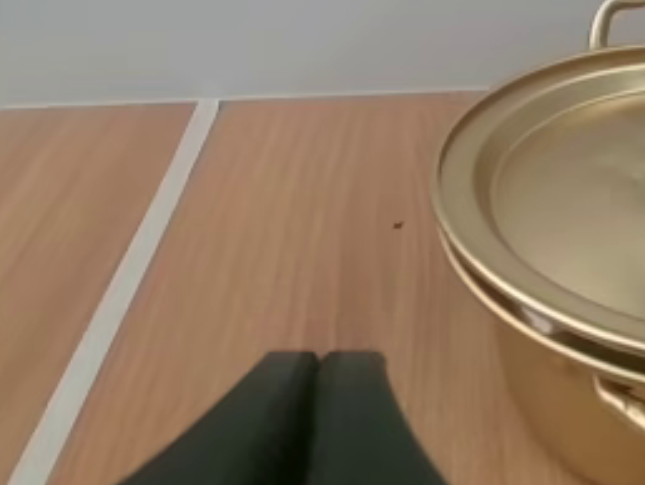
Prompt: Measure the spot at pixel (294, 111) to the spot at pixel (272, 337), straight line.
a: 84 mm b: 171 mm
Response: b

Prompt: Which one is deeper in the image, the spot at pixel (294, 111) or the spot at pixel (493, 275)?
a: the spot at pixel (493, 275) b: the spot at pixel (294, 111)
Response: b

Prompt: The spot at pixel (89, 43) — depth?
a: 505 mm b: 2573 mm c: 1495 mm d: 869 mm
Response: a

Prompt: Let me know the depth of the spot at pixel (478, 310).
a: 350 mm b: 80 mm c: 168 mm
Response: a

Prompt: What's the depth to the spot at pixel (335, 310)?
a: 361 mm b: 619 mm
Response: a

Prompt: Range to the spot at pixel (272, 337)?
a: 1534 mm b: 353 mm c: 736 mm d: 169 mm
Response: b

Prompt: If you measured straight from the spot at pixel (478, 310) to the spot at pixel (89, 43) with a ruler, what would you get?
a: 481 mm b: 874 mm c: 265 mm d: 146 mm
Response: c

